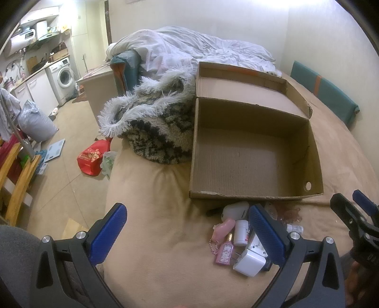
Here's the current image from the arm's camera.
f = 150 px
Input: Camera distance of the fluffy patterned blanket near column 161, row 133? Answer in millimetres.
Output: 311mm
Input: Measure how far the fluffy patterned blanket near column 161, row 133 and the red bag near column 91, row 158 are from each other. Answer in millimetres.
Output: 786mm
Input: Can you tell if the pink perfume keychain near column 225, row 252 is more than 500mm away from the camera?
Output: nope
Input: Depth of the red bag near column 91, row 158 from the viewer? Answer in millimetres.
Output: 828mm
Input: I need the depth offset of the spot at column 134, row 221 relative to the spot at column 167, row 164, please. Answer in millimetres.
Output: -91mm
